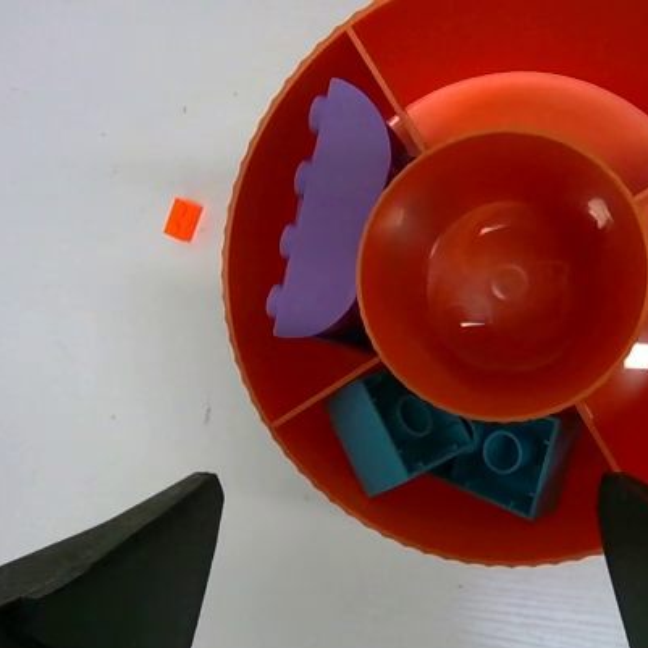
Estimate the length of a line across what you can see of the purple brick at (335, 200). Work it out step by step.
True size ≈ 5.8 cm
Endpoints: (303, 336), (361, 92)
Apparent size = sqrt((361 - 303)^2 + (336 - 92)^2) = 251 px
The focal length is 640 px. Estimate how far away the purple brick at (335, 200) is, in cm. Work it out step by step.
Depth = focal length * true size / apparent size = 640 * 5.8 / 251 = 14.8 cm
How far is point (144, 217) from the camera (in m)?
0.27
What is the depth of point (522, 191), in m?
0.19
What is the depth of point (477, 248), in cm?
22.2
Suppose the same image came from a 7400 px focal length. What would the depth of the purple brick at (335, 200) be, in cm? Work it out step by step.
Depth = focal length * true size / apparent size = 7400 * 5.8 / 251 = 171.0 cm
